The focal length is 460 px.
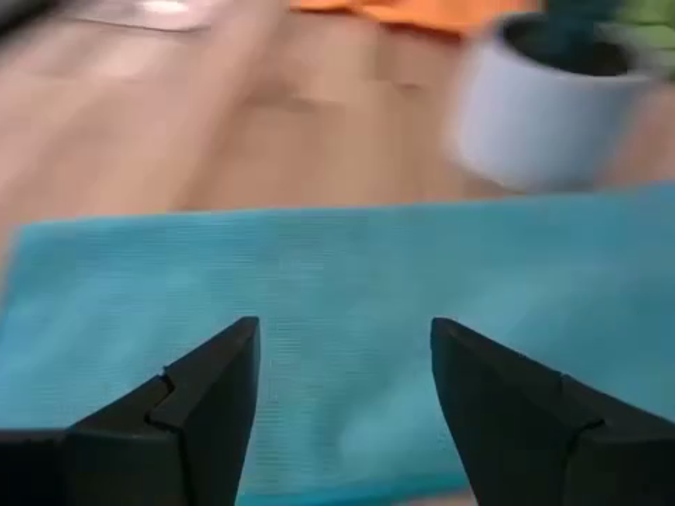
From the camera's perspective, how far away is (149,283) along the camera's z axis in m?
0.212

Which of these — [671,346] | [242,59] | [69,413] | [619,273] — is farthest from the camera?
[242,59]

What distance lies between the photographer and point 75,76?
34.6 cm

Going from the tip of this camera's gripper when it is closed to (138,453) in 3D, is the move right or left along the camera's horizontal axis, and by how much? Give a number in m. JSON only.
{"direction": "left", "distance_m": 0.023}

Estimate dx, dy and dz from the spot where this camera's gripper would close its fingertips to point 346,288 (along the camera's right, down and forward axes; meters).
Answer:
(0.002, -0.003, 0.110)

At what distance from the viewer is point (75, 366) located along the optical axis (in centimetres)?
18.0

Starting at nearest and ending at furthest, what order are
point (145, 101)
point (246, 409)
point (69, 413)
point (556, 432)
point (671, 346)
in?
point (556, 432), point (246, 409), point (69, 413), point (671, 346), point (145, 101)

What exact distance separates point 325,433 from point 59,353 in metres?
0.116

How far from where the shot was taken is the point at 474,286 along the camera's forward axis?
0.735ft

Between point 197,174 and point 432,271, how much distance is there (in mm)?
150

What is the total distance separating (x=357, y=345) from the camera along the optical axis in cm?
19.9

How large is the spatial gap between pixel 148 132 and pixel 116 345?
16.8cm

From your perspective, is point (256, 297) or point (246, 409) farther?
point (256, 297)

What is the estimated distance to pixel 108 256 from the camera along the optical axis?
0.726 feet

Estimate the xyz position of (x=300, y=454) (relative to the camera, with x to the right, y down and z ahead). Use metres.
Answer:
(-0.014, 0.074, 0.164)

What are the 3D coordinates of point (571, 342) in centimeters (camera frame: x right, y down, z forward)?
(10.1, 3.9, 20.3)

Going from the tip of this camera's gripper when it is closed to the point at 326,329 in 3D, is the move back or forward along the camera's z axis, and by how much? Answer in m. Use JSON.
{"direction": "forward", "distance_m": 0.094}

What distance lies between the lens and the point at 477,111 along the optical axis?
0.884 feet

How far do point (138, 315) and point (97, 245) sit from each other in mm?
54

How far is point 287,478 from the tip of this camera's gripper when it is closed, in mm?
79

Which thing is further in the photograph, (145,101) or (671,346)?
(145,101)

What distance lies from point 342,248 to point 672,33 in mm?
384

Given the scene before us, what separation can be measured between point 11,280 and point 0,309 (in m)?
0.017

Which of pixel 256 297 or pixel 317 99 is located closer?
pixel 256 297

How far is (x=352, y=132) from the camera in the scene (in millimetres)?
317

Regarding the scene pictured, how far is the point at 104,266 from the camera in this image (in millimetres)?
217

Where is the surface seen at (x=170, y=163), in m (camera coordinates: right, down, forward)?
(-0.105, -0.056, 0.279)
